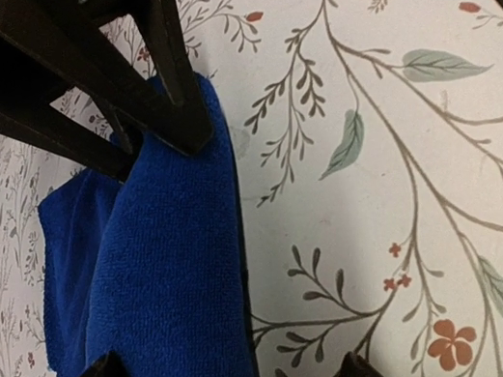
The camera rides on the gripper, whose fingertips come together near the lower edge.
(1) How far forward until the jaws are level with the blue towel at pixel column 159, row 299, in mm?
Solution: 10mm
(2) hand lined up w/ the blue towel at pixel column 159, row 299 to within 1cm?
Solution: Nope
